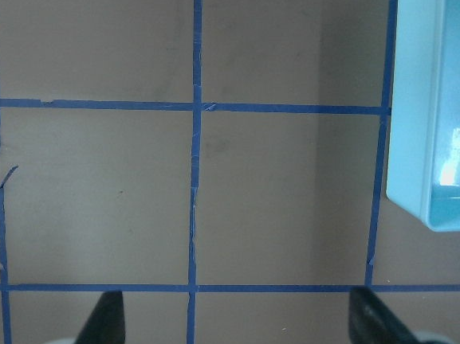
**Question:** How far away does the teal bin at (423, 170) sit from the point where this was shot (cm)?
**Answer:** 40.1

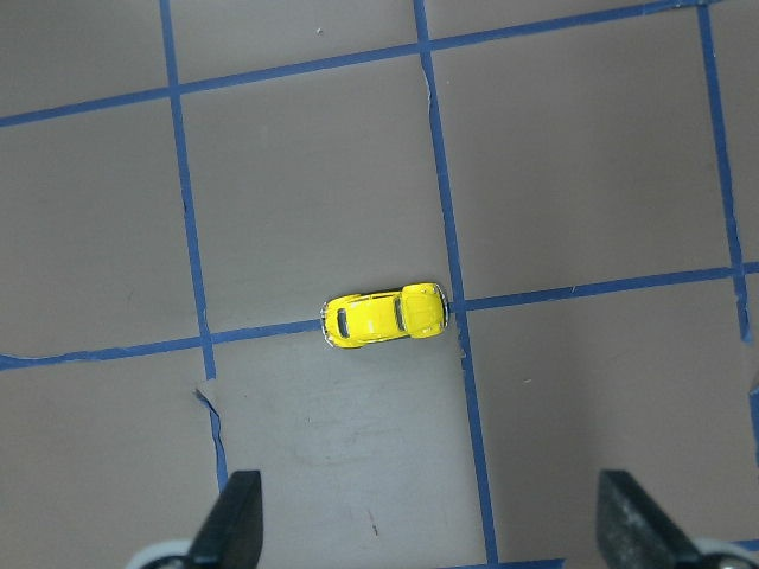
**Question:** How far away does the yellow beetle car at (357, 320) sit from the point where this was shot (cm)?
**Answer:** 47.1

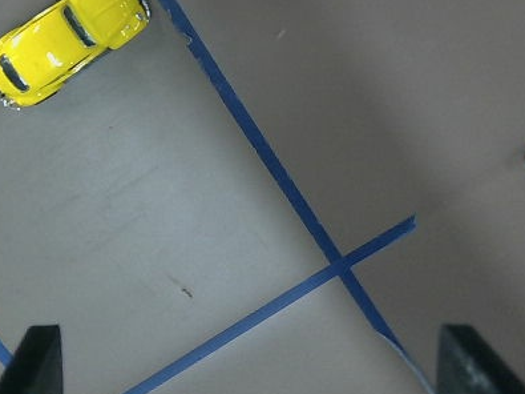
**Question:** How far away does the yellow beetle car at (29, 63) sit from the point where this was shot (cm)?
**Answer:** 35.5

